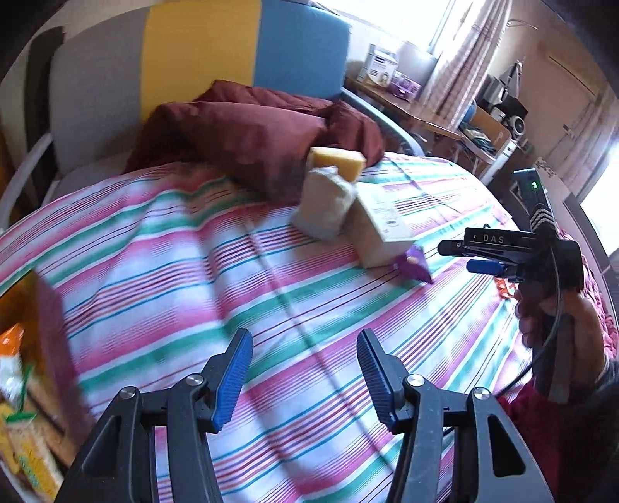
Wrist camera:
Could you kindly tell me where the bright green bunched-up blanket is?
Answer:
The bunched-up blanket is actually dark red, and it lies at the far side of the striped sheet, in front of the multicoloured backrest.
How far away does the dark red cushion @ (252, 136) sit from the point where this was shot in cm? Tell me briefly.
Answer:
The dark red cushion @ (252, 136) has a depth from the camera of 25.1 cm.
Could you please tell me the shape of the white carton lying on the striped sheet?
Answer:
A rectangular box
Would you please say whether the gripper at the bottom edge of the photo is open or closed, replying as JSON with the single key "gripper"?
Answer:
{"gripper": "open"}
